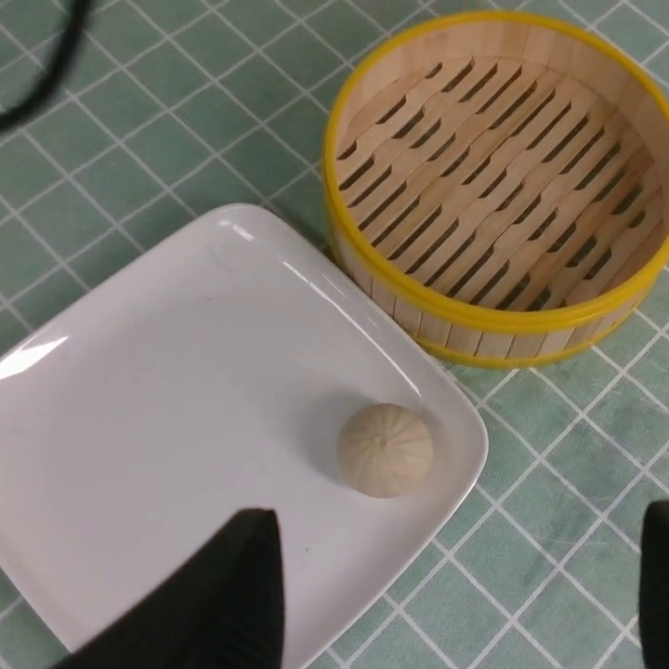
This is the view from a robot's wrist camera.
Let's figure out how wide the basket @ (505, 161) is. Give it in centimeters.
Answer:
~22.8 cm.
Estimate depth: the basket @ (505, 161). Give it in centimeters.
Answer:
~55.7 cm.
